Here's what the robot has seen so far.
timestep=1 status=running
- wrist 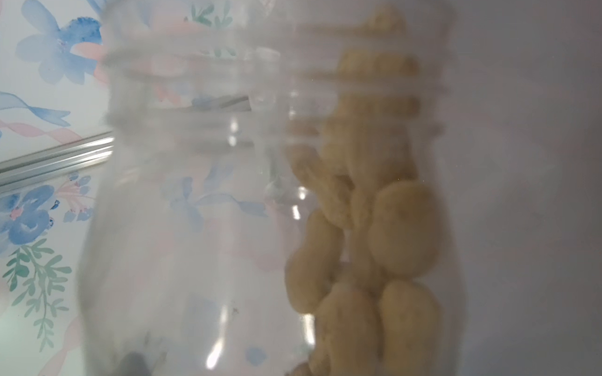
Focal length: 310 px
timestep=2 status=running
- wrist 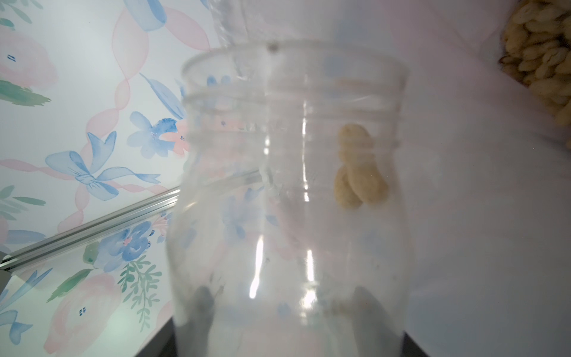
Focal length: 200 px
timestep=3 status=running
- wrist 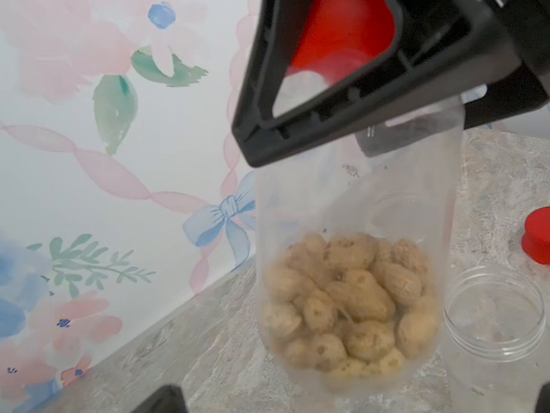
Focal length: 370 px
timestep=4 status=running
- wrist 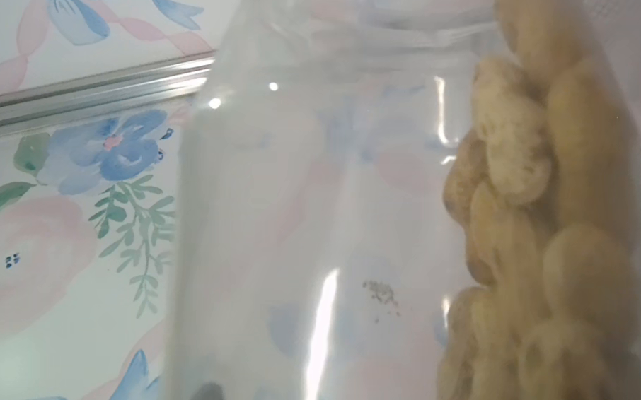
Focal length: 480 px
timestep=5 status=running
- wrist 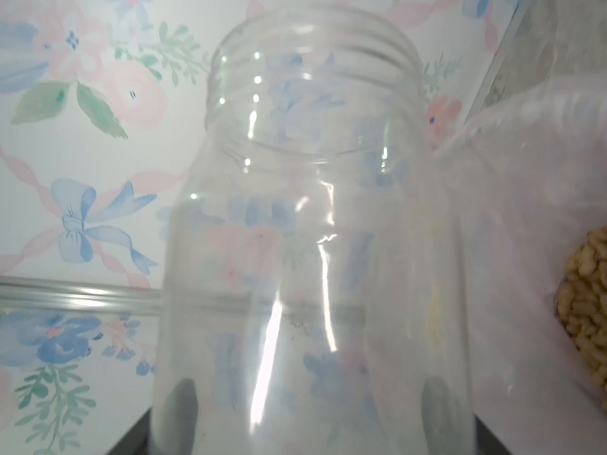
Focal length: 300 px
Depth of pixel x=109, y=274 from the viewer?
Around 58.2 centimeters.

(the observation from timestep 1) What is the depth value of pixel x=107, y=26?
39.1 centimeters from the camera.

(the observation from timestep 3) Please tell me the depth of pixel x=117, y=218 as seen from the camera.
It's roughly 53.4 centimeters from the lens.

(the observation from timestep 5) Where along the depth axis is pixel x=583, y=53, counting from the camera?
Close to 40.6 centimeters.

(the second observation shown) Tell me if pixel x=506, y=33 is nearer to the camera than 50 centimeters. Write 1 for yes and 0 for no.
1

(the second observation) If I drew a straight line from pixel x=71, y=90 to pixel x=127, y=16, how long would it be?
16.6 centimeters

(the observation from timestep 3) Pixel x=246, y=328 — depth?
About 47.3 centimeters.

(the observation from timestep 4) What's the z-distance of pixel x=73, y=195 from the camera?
55.6 centimeters, roughly.

